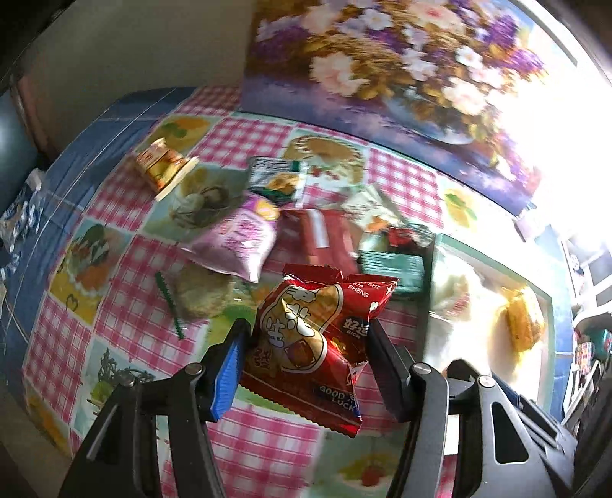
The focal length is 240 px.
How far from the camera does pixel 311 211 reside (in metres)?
0.216

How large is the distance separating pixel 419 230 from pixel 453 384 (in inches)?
9.41

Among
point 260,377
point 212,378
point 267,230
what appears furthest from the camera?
point 267,230

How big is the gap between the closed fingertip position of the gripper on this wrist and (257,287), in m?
0.096

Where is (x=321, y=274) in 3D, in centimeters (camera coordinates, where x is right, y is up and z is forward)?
(0.8, -0.6, 12.3)

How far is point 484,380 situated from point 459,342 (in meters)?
0.188

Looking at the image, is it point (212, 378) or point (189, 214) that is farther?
point (189, 214)

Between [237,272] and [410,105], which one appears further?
[410,105]

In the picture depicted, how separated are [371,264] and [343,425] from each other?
0.506 feet

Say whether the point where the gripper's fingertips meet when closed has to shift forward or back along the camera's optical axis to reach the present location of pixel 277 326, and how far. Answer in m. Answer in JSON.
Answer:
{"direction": "back", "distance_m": 0.032}

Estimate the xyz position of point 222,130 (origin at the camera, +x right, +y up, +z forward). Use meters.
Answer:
(-0.131, 0.210, 0.312)

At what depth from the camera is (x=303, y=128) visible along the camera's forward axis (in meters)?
0.333

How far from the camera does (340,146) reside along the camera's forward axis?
32.2 cm

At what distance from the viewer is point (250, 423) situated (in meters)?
0.161

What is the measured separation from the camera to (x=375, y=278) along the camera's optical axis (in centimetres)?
11.8

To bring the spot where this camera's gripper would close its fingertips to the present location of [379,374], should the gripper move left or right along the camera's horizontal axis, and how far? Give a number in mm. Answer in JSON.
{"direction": "right", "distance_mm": 31}

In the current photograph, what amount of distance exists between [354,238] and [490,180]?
32.9cm

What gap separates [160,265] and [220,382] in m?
0.187

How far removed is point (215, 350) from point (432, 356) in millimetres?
210

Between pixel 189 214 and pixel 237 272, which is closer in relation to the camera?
pixel 237 272

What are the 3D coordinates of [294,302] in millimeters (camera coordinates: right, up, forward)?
(-5, -18, 103)

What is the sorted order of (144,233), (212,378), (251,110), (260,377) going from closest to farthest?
1. (212,378)
2. (260,377)
3. (144,233)
4. (251,110)

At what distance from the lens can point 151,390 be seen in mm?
63

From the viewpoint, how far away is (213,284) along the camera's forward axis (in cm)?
18.8

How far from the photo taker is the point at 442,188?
0.319 m

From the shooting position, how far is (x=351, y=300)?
103 millimetres

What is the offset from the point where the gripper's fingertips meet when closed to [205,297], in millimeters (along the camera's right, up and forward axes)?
(-83, 6, 53)
